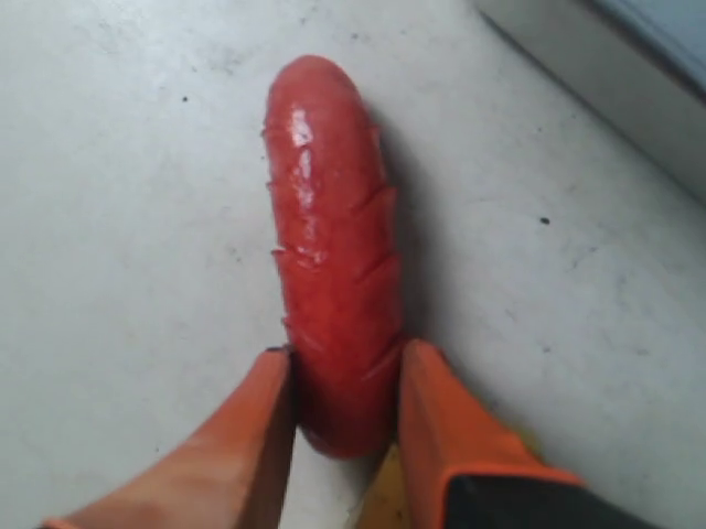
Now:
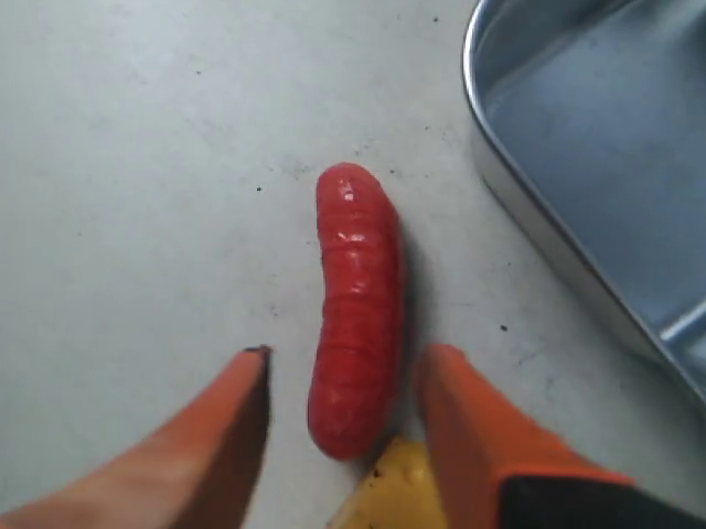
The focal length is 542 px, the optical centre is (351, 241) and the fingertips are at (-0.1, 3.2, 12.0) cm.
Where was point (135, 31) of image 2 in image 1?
out of view
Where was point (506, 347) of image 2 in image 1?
[552, 246]
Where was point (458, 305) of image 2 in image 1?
[475, 202]
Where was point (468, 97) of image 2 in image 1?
out of view
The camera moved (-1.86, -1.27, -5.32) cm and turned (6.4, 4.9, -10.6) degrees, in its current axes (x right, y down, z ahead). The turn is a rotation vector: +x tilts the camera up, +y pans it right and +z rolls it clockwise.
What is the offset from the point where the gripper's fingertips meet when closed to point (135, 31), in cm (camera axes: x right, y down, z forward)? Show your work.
Same point in image 1: out of view, so can't triangulate
Estimated depth ≈ 22.5 cm
Right of the camera = (x − centre x) × depth / focal length = (135 − 351) × 22.5 / 542 = -9.0 cm
Down from the camera = (y − centre y) × depth / focal length = (31 − 241) × 22.5 / 542 = -8.7 cm
Offset = (right, down, depth) − fingertips = (-9.0, -8.7, 22.5) − (-0.1, 3.2, 12.0) = (-8.9, -11.9, 10.5) cm
Is that point where the fingertips would close? no
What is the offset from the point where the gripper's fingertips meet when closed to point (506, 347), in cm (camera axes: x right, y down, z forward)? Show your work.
Same point in image 1: (552, 246)
Lens distortion: small
With the camera's turn undone = (552, 246) rotated by (-6.4, -4.9, 10.6) degrees = (493, 338)
Disparity in x = 493 − 506 = -13 px
Pixels from centre = 493 − 351 = 142 px
Depth = (focal length × move right − pixels from centre × move ahead) / disparity = (542 × (-1.86) − 142 × (-5.32)) / (-13) = (-1008.12 − (-755.44)) / (-13) = -252.68 / (-13) = 19.4 cm
Right of the camera = (x − centre x) × depth / focal length = (506 − 351) × 19.4 / 542 = 5.5 cm
Down from the camera = (y − centre y) × depth / focal length = (347 − 241) × 19.4 / 542 = 3.8 cm
Offset = (right, down, depth) − fingertips = (5.5, 3.8, 19.4) − (-0.1, 3.2, 12.0) = (5.6, 0.6, 7.4) cm
Is that point where the fingertips would close? no
